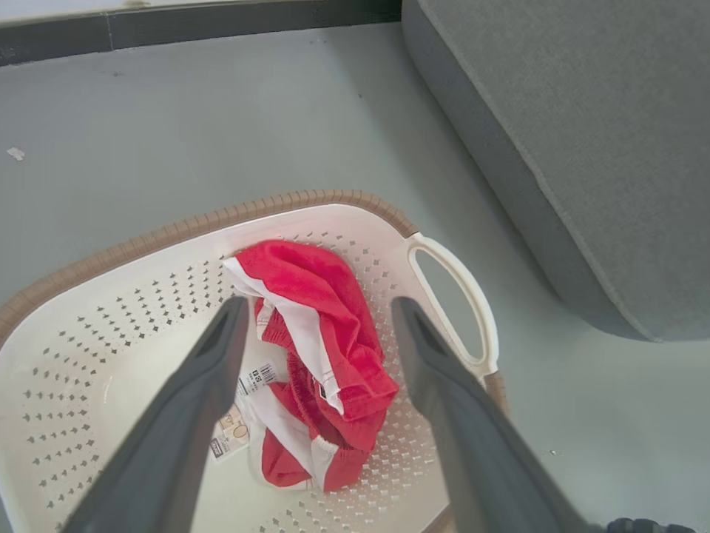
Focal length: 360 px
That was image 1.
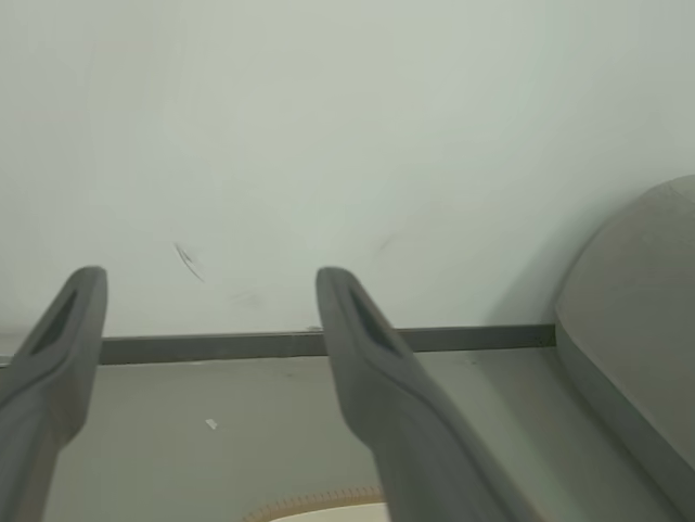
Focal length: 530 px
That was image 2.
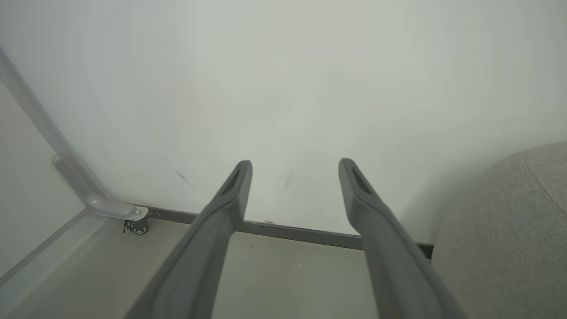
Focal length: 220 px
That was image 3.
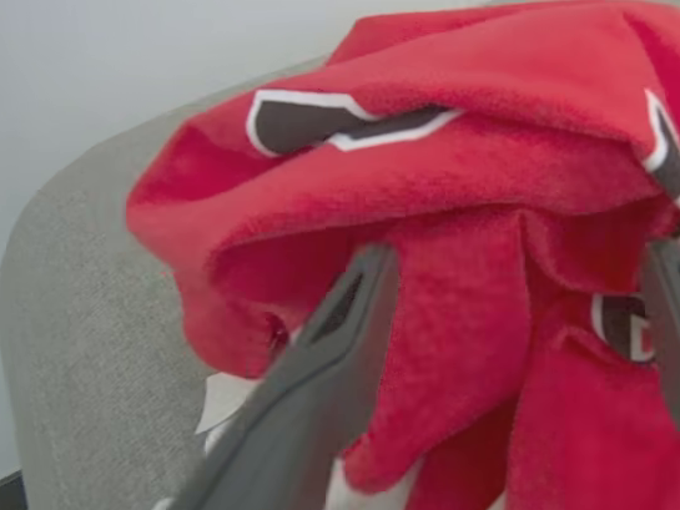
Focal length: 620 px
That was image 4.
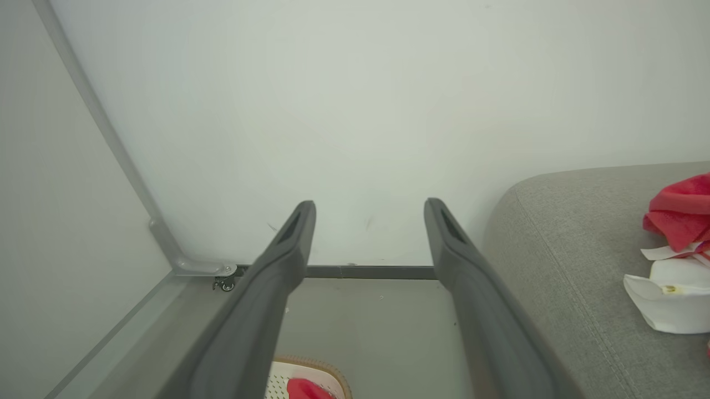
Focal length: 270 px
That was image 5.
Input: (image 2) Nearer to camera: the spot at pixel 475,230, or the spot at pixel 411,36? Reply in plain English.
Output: The spot at pixel 411,36 is the nearer one.
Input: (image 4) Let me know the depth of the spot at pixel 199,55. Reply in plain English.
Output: 45.6 centimetres, roughly.
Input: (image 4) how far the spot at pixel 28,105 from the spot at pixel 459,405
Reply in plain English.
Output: Just about 40.4 centimetres.
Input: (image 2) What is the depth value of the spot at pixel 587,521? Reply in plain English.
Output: 70.6 centimetres, roughly.
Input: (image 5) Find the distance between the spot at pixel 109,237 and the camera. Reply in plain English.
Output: That's 65.0 centimetres.
